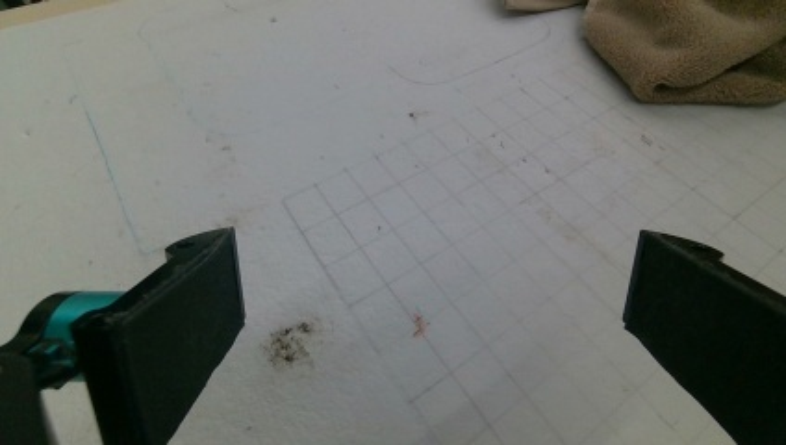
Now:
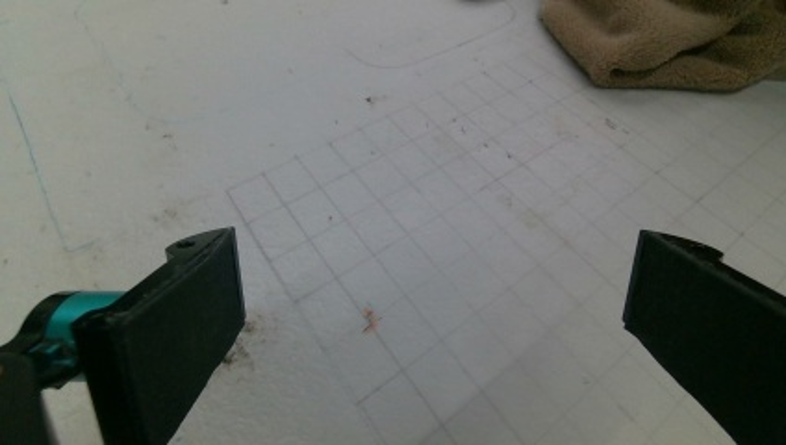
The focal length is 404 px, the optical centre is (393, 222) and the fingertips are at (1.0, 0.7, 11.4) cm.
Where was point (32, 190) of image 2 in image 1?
[110, 197]
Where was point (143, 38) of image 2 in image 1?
[200, 55]
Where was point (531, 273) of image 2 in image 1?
[570, 284]
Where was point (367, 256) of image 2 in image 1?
[415, 265]
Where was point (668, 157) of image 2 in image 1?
[704, 173]
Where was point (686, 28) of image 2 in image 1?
[738, 47]
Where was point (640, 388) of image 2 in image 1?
[678, 398]
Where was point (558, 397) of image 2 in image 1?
[599, 403]
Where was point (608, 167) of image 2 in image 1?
[645, 183]
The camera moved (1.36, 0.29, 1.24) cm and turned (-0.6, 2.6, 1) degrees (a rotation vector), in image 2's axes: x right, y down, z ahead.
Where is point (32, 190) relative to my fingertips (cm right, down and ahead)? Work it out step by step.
Match in image 1: (110, 197)
Lens distortion: small
Without the rotation = (110, 197) rotated by (0.6, -2.6, -1) degrees = (81, 197)
Shift in x = 81 - 32 = 49 px
Pixels from centre = 81 - 393 = -312 px
Depth = (focal length * move right - pixels from centre * move ahead) / shift = (404 * 1.36 - (-312) * 1.24) / 49 = (549.44 - (-386.88)) / 49 = 936.32 / 49 = 19.1 cm
Right of the camera ~ -17.3 cm
Down from the camera ~ -1.6 cm
Offset = (right, down, depth) - fingertips = (-17.3, -1.6, 19.1) - (1.0, 0.7, 11.4) = (-18.3, -2.3, 7.7) cm
If I closed now, would that point be between the fingertips? no
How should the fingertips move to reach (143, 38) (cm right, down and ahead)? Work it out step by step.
Match in image 1: (200, 55)
Lens distortion: small
Without the rotation = (200, 55) rotated by (0.6, -2.6, -1) degrees = (173, 50)
Shift in x = 173 - 143 = 30 px
Pixels from centre = 173 - 393 = -220 px
Depth = (focal length * move right - pixels from centre * move ahead) / shift = (404 * 1.36 - (-220) * 1.24) / 30 = (549.44 - (-272.8)) / 30 = 822.24 / 30 = 27.4 cm
Right of the camera ~ -17.1 cm
Down from the camera ~ -12.7 cm
Offset = (right, down, depth) - fingertips = (-17.1, -12.7, 27.4) - (1.0, 0.7, 11.4) = (-18.1, -13.4, 16.0) cm
If I closed now, would that point be between the fingertips? no
